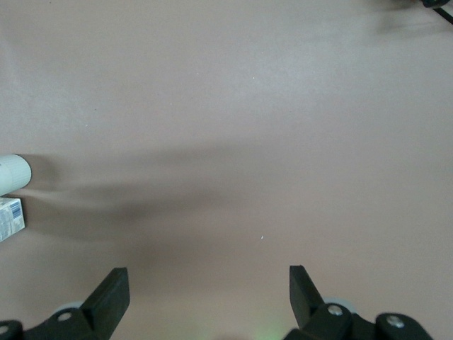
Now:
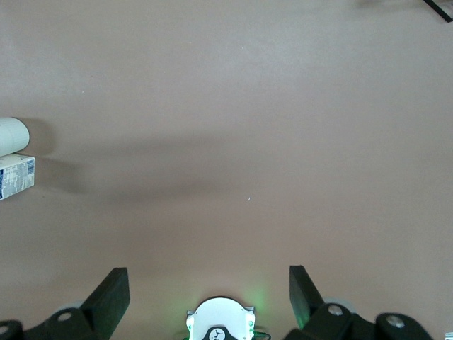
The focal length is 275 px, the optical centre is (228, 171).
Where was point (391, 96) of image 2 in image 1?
[418, 126]
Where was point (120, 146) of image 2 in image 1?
[124, 181]
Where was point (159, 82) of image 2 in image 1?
[165, 115]
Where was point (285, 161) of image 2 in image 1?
[301, 197]
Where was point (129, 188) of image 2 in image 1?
[133, 225]
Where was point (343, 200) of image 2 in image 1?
[367, 239]
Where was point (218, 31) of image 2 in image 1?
[227, 61]
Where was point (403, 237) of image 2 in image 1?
[437, 280]
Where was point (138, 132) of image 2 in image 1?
[143, 167]
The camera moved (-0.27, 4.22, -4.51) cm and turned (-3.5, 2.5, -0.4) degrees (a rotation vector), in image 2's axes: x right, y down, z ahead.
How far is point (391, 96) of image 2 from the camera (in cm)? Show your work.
Match in image 1: (418, 126)
Lens distortion: small
Corrected for the turn = (418, 126) rotated by (3.5, -2.5, 0.4) degrees = (403, 111)
Parallax in y = 111 - 96 = 15 px
Pixels from centre = 111 - 171 = -60 px
Depth = (focal length × move down - pixels from centre × move ahead) / parallax = (275 × 4.22 - (-60) × (-4.51)) / 15 = (1160.5 - 270.6) / 15 = 889.9 / 15 = 59.3 cm
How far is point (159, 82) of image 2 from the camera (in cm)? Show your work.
Match in image 1: (165, 115)
Lens distortion: small
Corrected for the turn = (165, 115) rotated by (3.5, -2.5, 0.4) degrees = (152, 96)
Parallax in y = 96 - 82 = 14 px
Pixels from centre = 96 - 171 = -75 px
Depth = (focal length × move down - pixels from centre × move ahead) / parallax = (275 × 4.22 - (-75) × (-4.51)) / 14 = (1160.5 - 338.25) / 14 = 822.25 / 14 = 58.7 cm
